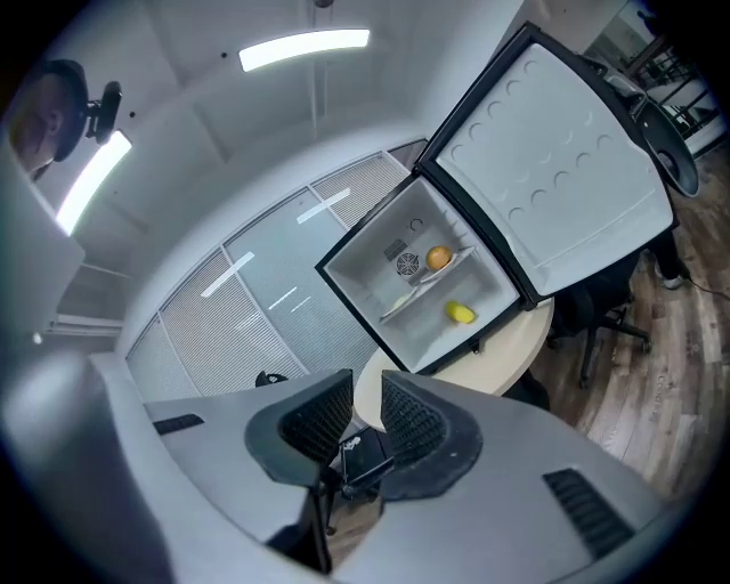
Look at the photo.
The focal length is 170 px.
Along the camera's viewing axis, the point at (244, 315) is 1.32 m out.
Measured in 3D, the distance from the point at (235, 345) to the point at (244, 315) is 0.28 m.
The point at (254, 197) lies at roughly 1.54 m from the camera.
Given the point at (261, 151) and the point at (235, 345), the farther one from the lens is the point at (261, 151).
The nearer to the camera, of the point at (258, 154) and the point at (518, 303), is the point at (518, 303).
